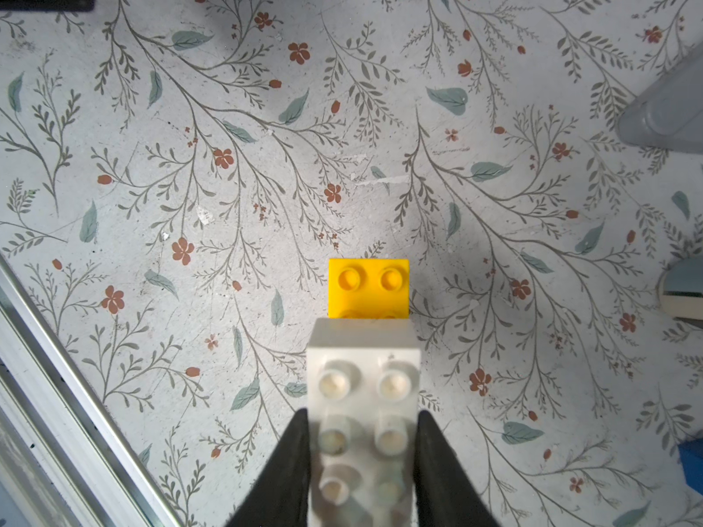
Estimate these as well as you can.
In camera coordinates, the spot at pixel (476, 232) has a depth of 228 millimetres.
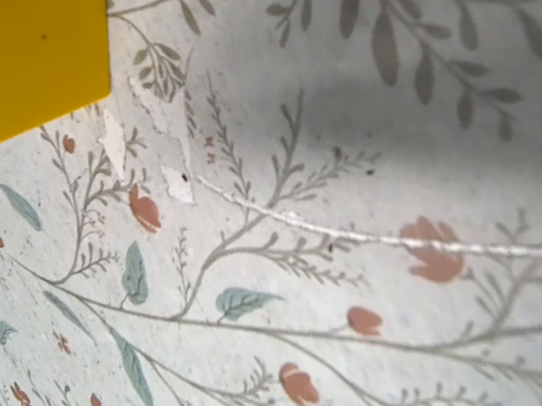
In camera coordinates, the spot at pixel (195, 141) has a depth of 129 millimetres.
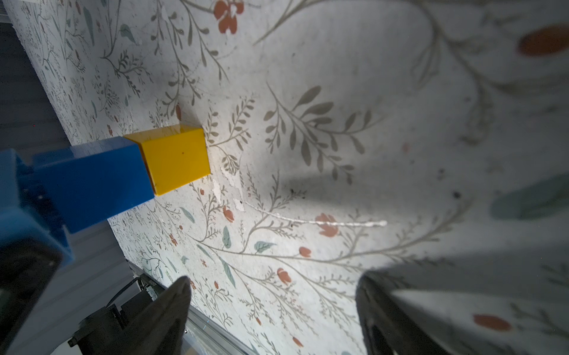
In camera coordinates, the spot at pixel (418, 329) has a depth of 66 millimetres.
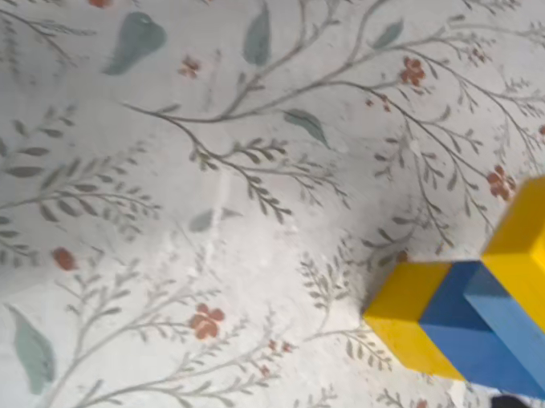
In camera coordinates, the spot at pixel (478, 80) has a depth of 313 millimetres.
